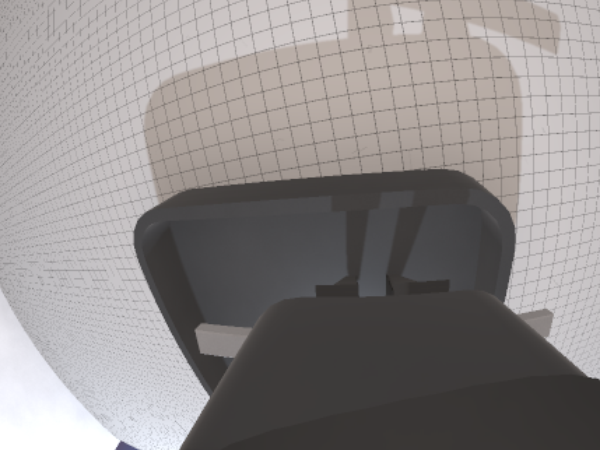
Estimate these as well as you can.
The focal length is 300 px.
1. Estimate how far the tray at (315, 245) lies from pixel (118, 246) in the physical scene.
About 5.3 in
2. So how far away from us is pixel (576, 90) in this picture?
About 3.1 in
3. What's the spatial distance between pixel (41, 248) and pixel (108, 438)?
About 21.2 in
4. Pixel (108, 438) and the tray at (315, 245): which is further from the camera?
Pixel (108, 438)
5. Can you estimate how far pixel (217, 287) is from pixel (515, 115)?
About 6.7 in
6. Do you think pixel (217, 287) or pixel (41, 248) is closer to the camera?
Pixel (217, 287)
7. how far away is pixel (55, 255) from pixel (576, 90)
About 14.8 in
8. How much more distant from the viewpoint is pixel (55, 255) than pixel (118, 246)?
About 1.3 in
